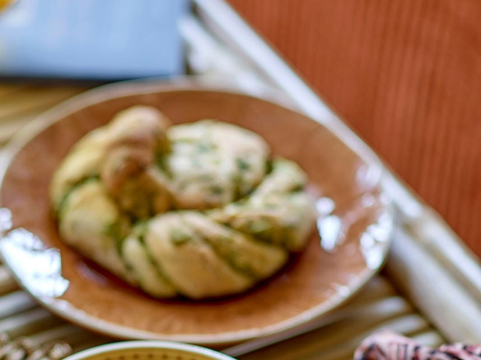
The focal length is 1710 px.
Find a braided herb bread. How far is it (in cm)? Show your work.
Position in the image: (182, 203)
Edges: (50, 183), (312, 226)
Size in the image = √((312 − 50)² + (226 − 183)²) = 266 px
Real size ≈ 13.6 cm
Depth = focal length × real size / size in the image = 1710 × 13.6 / 266 = 87.4 cm
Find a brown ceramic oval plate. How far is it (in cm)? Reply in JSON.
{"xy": [190, 320], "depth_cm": 85.2}
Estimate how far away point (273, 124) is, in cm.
94.5
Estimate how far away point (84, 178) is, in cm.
89.8
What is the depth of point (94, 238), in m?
0.875
